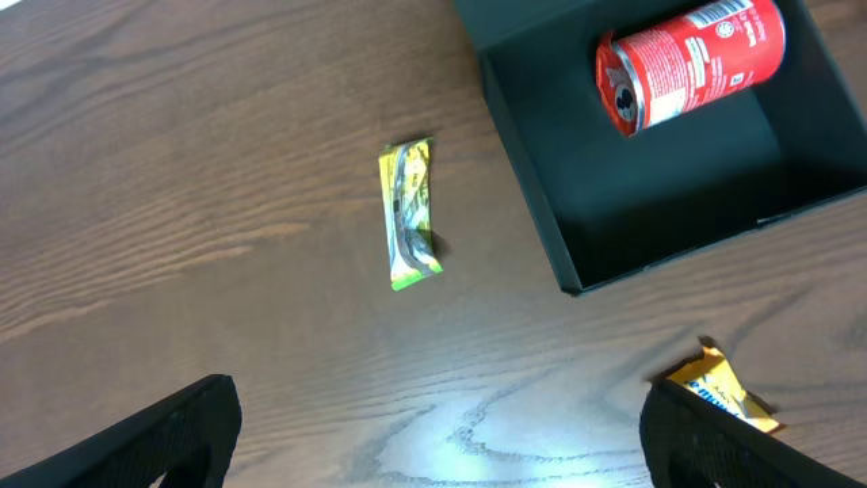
Input: In the frame, is the box at [637, 198] to the right or to the left of the green packet at [404, 160]? Answer in JSON.
Output: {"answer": "right"}
Input: In the picture, would the green packet at [404, 160] be moved right or left to get to the yellow snack packet at [706, 377]? Answer in JSON.
Output: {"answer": "right"}
Input: Would going 10 centimetres forward leave the gripper's fingertips short of the box at [637, 198]? Answer in JSON.
Output: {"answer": true}
Input: Toward the green packet at [404, 160], does the yellow snack packet at [706, 377] need to move up or down in the image? Answer in JSON.
Output: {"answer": "up"}
Input: In this photo, which way must the box at [637, 198] travel vertically to reach the yellow snack packet at [706, 377]: up or down? Answer in JSON.
Output: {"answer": "down"}
Input: Is 12 centimetres of forward travel enough to carry the fingertips beyond the point where they line up with the yellow snack packet at [706, 377]? Answer in JSON.
Output: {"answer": false}
